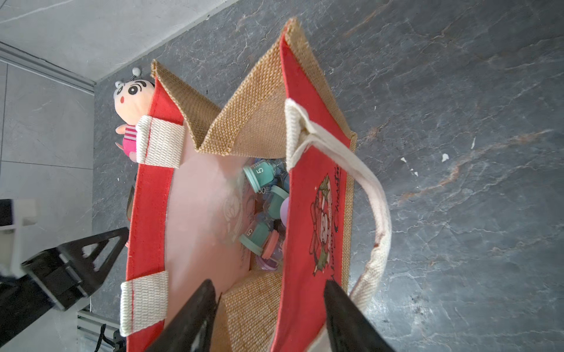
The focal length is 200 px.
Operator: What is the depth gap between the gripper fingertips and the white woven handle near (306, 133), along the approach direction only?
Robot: 3.5 cm
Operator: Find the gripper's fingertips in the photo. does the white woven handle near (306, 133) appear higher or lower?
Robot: Higher
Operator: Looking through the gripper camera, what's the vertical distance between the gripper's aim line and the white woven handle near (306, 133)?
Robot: 6.1 cm up
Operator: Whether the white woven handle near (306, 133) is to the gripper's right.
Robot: Yep
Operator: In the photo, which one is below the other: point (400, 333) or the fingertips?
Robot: Point (400, 333)
